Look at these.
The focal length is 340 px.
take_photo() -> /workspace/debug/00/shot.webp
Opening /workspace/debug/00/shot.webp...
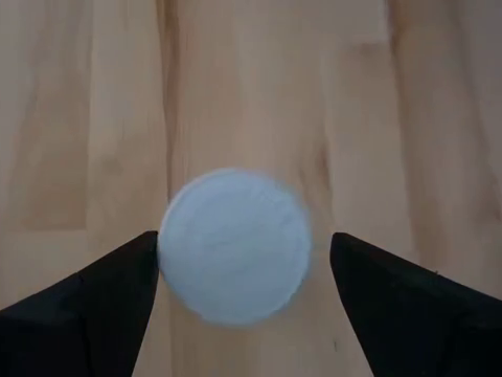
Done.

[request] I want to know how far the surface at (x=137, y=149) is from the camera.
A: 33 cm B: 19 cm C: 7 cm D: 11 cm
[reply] B
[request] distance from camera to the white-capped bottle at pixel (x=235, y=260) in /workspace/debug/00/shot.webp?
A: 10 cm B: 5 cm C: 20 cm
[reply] A
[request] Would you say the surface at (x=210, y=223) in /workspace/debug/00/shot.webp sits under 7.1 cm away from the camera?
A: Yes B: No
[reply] B
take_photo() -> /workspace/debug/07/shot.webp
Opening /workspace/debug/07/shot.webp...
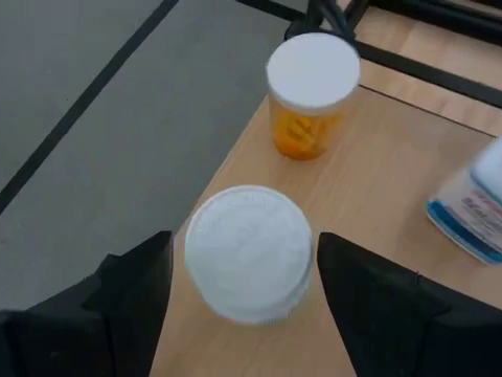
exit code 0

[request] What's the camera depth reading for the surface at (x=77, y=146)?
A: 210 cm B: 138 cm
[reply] B
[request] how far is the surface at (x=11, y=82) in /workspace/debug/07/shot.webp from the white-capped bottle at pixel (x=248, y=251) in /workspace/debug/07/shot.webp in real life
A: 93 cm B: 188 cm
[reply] B
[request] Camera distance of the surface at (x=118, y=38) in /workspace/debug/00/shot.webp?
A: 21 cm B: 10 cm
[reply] A
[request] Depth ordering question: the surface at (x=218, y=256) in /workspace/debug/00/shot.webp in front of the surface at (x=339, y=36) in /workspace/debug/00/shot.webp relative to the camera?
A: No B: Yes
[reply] B
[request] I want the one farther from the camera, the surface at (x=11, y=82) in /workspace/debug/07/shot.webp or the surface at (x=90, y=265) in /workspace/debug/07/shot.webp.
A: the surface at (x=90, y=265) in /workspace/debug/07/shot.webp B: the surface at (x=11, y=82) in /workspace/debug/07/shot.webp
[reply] B
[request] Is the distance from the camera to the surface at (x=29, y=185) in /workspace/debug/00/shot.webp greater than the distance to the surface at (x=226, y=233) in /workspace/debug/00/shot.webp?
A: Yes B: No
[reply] A
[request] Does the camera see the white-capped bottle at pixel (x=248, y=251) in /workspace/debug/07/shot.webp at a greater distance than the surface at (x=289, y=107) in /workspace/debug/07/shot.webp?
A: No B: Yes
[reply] A
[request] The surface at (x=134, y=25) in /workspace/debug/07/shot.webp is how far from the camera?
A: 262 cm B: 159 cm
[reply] B
